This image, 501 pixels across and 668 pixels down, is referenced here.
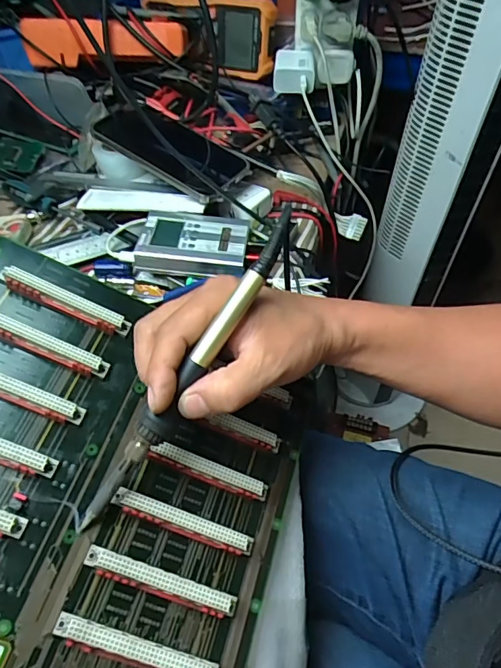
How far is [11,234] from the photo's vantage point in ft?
1.579

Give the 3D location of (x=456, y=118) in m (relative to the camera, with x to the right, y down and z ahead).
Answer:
(0.272, -0.283, 0.632)

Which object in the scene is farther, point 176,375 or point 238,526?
point 238,526

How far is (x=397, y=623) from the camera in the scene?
379mm

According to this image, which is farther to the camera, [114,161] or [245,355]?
[114,161]

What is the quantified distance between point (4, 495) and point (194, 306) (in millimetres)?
154

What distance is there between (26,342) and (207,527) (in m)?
0.165

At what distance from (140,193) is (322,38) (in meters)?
0.286

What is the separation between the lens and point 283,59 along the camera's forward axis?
56.7cm

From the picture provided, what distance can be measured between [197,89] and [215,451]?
0.397 meters

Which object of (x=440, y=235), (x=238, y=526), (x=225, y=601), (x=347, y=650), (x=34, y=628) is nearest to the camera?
(x=34, y=628)

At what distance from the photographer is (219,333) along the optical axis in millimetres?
280

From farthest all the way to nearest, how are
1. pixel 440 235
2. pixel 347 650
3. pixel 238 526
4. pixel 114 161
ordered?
pixel 440 235 → pixel 114 161 → pixel 347 650 → pixel 238 526

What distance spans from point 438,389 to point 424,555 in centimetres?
14.2

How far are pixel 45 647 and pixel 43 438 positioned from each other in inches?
4.42

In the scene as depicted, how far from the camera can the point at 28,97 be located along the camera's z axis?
0.530 meters

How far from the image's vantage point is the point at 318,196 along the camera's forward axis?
21.38 inches

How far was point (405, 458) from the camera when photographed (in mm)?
447

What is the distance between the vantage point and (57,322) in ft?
1.090

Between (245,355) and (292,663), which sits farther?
(292,663)

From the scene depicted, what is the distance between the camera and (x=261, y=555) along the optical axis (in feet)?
1.034

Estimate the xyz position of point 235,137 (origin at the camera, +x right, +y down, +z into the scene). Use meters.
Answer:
(-0.017, -0.218, 0.532)

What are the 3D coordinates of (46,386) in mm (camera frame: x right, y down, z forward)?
(-132, 34, 311)
